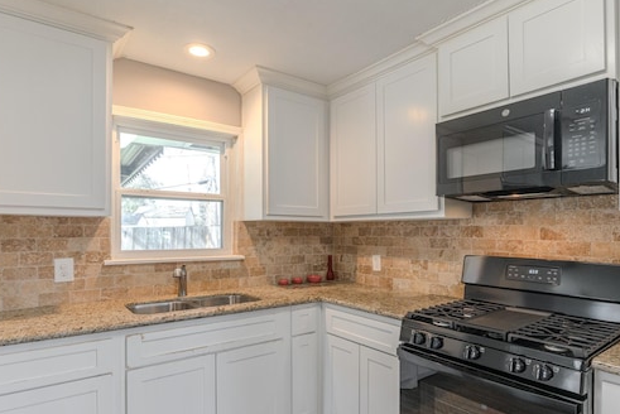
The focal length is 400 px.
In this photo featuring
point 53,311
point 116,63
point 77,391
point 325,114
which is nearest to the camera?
point 77,391

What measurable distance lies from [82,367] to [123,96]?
155 centimetres

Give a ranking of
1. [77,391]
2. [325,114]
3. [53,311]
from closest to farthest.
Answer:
1. [77,391]
2. [53,311]
3. [325,114]

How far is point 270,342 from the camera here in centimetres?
227

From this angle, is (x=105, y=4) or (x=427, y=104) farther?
(x=427, y=104)

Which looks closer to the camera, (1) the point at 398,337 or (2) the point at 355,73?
(1) the point at 398,337

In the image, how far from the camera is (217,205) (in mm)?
2856

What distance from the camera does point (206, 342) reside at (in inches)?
80.3

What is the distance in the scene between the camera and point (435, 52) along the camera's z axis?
222 cm

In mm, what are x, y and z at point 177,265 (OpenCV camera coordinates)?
(-861, 384, 2555)

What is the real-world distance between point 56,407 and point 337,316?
145 cm

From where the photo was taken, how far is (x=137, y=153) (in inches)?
99.9

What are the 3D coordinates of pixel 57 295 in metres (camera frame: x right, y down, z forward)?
(-1.39, 0.49, 2.15)

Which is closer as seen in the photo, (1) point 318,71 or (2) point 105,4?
(2) point 105,4

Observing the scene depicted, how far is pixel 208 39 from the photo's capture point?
221cm

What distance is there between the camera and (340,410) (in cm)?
233

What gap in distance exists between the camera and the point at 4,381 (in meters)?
1.54

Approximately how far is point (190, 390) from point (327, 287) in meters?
1.21

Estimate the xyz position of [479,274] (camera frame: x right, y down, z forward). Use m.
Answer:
(0.93, 0.37, 2.17)

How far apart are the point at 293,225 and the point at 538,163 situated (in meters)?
1.84

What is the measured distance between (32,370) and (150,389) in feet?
1.67

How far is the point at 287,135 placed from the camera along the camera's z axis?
2752 mm

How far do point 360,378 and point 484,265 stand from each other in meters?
0.93
